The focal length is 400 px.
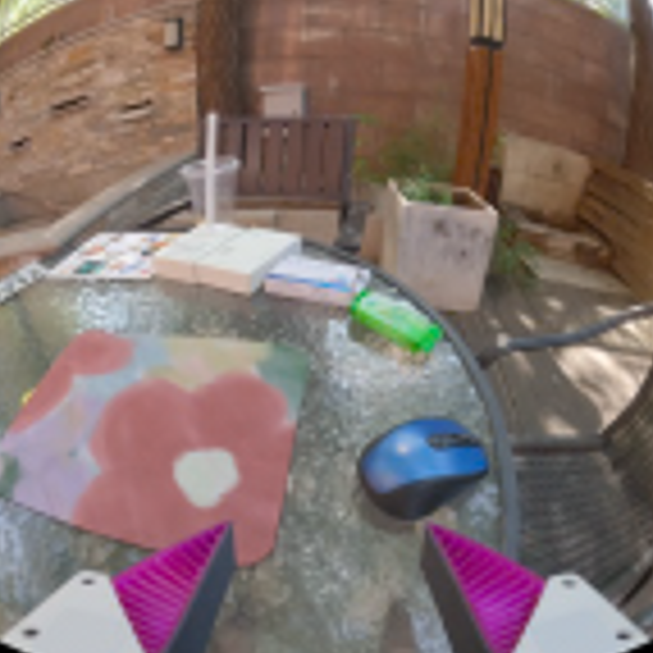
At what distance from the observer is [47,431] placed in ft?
0.864

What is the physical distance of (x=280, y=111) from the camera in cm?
277.9

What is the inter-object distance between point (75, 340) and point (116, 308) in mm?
66

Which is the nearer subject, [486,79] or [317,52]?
[486,79]

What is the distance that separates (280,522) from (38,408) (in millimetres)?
244

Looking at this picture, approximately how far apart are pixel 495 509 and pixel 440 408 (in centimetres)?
9.7

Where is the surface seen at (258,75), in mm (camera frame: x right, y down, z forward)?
(-534, -2054, 2711)

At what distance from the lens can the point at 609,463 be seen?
2.151 ft

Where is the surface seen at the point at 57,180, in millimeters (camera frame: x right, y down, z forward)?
(-2528, -1503, 2961)

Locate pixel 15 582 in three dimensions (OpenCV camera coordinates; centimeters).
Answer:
(-20.5, 15.5, 15.4)

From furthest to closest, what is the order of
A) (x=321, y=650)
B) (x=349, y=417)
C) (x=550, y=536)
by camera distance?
(x=550, y=536), (x=349, y=417), (x=321, y=650)

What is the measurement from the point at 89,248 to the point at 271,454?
0.517 metres

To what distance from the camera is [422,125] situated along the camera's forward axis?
290.4 cm

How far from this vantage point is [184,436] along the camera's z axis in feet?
0.893

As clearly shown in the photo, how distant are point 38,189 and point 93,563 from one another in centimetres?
418.5

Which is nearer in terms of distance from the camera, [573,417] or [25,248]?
[573,417]

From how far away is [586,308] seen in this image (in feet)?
6.551

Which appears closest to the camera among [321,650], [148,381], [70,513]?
[321,650]

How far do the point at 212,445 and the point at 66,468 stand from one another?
118 millimetres

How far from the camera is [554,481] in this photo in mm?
630

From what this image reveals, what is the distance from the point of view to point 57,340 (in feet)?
1.207

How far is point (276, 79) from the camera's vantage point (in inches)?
108.00

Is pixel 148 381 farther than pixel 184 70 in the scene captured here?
No
